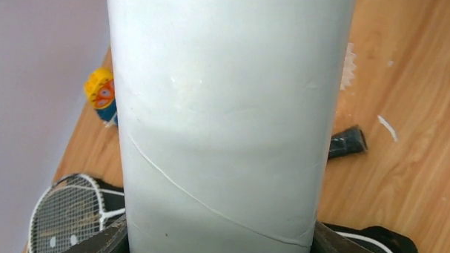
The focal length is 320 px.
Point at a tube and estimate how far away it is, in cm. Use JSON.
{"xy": [229, 54], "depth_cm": 6.2}
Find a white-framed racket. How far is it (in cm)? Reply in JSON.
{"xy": [80, 201], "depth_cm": 58.9}
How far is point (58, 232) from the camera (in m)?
0.620
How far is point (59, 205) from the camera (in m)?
0.627
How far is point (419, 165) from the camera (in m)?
0.303
